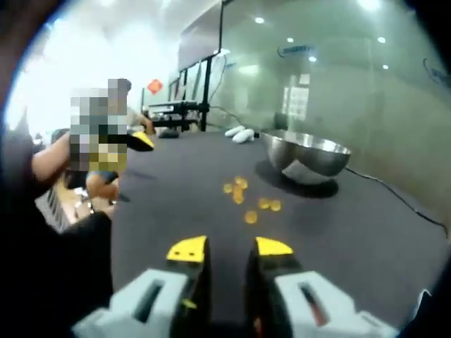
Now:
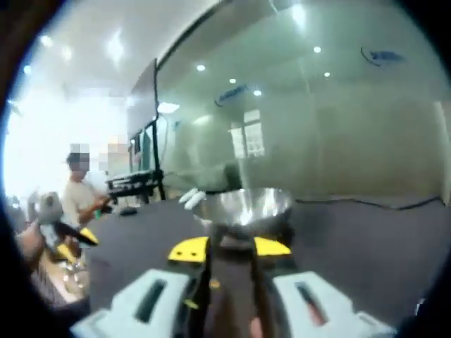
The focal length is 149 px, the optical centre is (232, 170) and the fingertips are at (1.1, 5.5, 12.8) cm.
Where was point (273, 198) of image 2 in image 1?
[329, 149]
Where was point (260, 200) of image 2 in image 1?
[317, 146]
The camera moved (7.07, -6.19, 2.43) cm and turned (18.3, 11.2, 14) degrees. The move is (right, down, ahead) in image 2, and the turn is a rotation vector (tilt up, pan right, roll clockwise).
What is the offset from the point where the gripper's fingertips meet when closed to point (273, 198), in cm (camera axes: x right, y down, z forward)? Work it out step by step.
In image 1: (329, 149)
Lens distortion: too large to triangulate
Depth by eye ≈ 32.8 cm
Right of the camera ≈ 9.4 cm
Down from the camera ≈ 6.5 cm
From the fingertips = (right, down, depth) − fingertips = (9.4, 6.5, 32.8) − (1.1, 5.5, 12.8) = (8.3, 1.0, 20.0) cm
Between the fingers? no
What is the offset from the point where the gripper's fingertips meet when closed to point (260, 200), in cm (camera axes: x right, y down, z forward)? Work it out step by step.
In image 1: (317, 146)
Lens distortion: too large to triangulate
Depth by eye ≈ 34.7 cm
Right of the camera ≈ 6.8 cm
Down from the camera ≈ 7.1 cm
From the fingertips = (right, down, depth) − fingertips = (6.8, 7.1, 34.7) − (1.1, 5.5, 12.8) = (5.7, 1.6, 21.9) cm
Between the fingers? no
